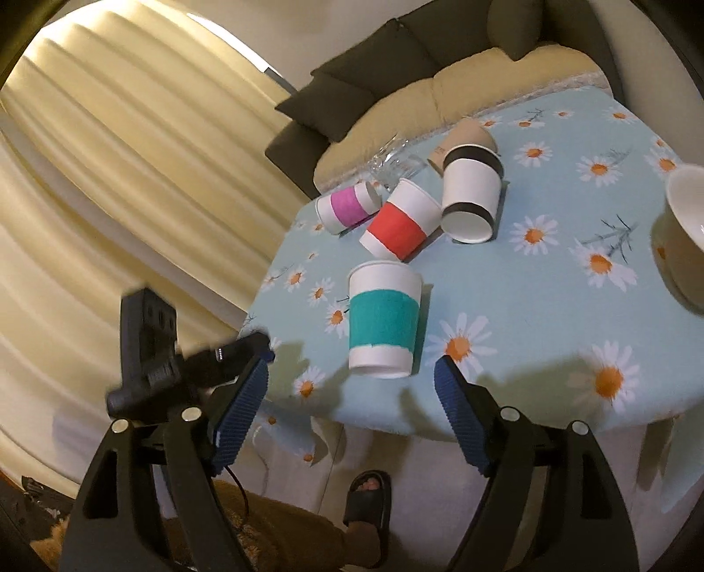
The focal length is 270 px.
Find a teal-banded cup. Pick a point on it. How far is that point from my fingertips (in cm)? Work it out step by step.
Where the fingertips would meet: pixel (351, 366), depth ≈ 12.9 cm
Teal-banded cup: pixel (385, 288), depth ≈ 22.0 cm
Ahead = object depth - fingertip depth = 22.0 - 12.9 = 9.1 cm
Right of the fingertips ≈ 2.8 cm
Down from the fingertips ≈ -3.9 cm
Total distance = √(ahead² + right² + down²) = √(9.1² + 2.8² + (-3.9)²) = 10.3 cm
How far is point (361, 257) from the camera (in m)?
0.388
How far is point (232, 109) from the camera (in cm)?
103.9
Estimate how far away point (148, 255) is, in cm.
71.1
